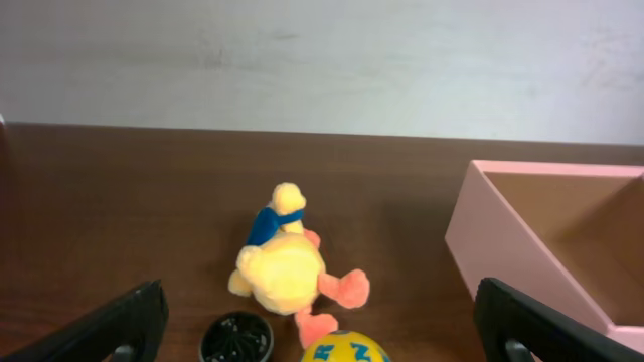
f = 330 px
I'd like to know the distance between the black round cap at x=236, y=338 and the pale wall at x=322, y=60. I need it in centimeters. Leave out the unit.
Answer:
46
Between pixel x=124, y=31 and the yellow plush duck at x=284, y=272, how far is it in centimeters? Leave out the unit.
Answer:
50
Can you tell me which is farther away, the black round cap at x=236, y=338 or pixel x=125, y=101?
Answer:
pixel x=125, y=101
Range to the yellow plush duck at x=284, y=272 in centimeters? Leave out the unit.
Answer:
26
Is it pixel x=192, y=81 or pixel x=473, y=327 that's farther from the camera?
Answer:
pixel x=192, y=81
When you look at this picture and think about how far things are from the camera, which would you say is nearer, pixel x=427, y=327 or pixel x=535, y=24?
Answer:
pixel x=427, y=327
